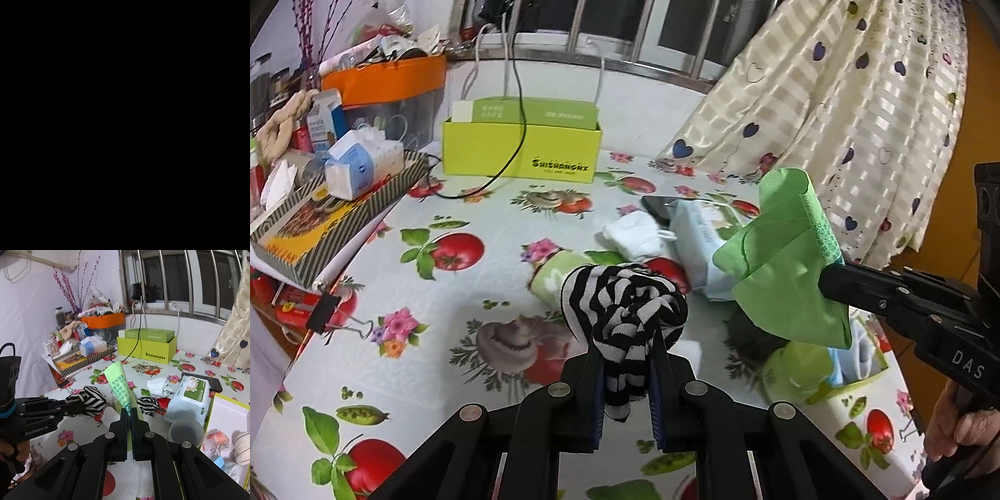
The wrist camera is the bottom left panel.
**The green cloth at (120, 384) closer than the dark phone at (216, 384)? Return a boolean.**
true

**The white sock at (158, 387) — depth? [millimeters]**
approximately 312 mm

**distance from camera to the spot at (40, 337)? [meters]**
approximately 0.862 m

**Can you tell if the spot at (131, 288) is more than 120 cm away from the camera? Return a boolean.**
false

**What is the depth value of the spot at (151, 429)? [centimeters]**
approximately 25.0 cm

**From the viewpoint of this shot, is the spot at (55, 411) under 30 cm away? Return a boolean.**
true

